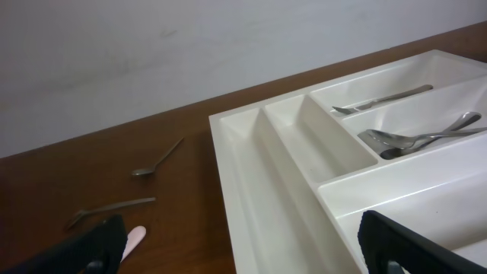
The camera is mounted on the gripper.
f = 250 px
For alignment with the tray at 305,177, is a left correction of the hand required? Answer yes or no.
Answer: no
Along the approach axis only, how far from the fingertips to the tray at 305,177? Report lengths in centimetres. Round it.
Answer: 15
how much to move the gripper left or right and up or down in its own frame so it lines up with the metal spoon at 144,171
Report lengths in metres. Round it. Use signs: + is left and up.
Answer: 0.17, -0.16
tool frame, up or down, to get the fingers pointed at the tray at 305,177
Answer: down
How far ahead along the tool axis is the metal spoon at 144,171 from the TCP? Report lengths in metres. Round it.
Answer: 0.28
